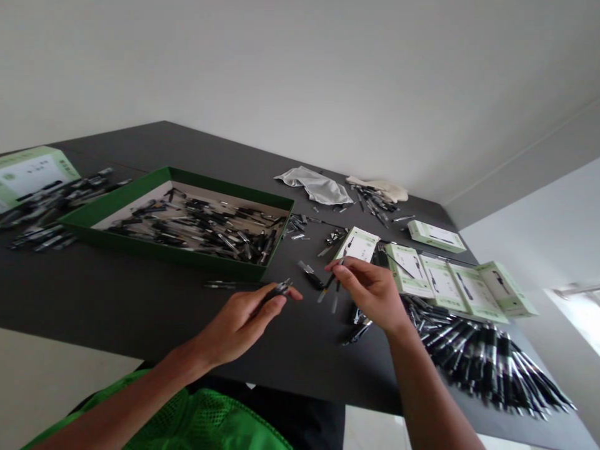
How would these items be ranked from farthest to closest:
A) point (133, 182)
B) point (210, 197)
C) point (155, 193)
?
point (210, 197) > point (155, 193) > point (133, 182)

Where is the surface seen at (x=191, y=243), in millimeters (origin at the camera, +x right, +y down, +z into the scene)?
(-202, 44, 365)

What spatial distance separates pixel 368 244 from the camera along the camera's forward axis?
1.534ft

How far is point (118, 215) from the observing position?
35.7 centimetres

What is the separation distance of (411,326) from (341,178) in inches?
26.28

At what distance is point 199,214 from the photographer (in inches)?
16.79

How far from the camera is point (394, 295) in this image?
241 millimetres

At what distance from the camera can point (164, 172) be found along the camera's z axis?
42.1 centimetres

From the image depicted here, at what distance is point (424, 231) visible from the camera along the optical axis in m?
0.55

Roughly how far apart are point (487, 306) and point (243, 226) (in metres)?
0.57

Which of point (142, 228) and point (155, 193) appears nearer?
point (142, 228)

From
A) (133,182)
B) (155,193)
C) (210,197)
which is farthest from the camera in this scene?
(210,197)

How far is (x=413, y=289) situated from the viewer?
395mm

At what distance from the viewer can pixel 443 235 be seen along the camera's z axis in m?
0.56

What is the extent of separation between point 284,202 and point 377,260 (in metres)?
0.29

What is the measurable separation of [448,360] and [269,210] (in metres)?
0.50

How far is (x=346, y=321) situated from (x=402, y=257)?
0.807 feet

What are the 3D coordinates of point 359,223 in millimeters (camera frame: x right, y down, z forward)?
(174, -8, 558)

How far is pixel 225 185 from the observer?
0.43m

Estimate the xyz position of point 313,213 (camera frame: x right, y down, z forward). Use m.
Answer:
(0.037, -0.042, 0.537)

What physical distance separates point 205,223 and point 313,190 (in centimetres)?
35.2

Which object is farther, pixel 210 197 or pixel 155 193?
pixel 210 197
